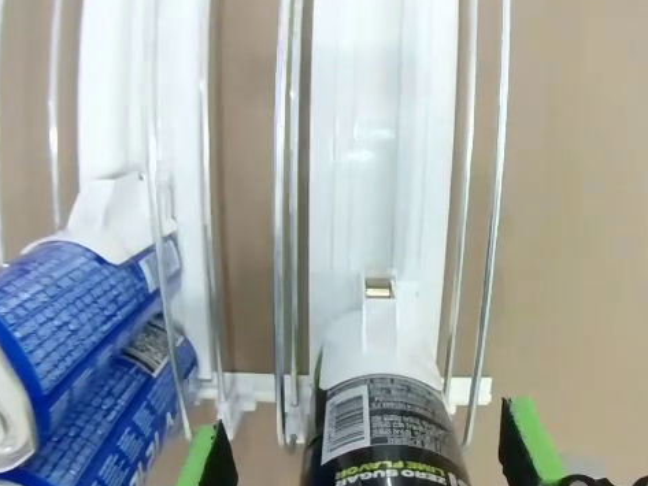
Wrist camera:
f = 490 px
In this image, the depth of the black can at (377, 471) is roughly 120 millimeters.
The blue cans at (41, 340) lies at a distance from the black can at (377, 471) of about 98 millimeters.
The blue cans at (41, 340) lies at roughly 120 millimeters from the camera.
Between the point at (43, 366) and the point at (21, 464), the distance is 38 millimeters.
In this image, the depth of the point at (221, 386) is roughly 229 millimeters.
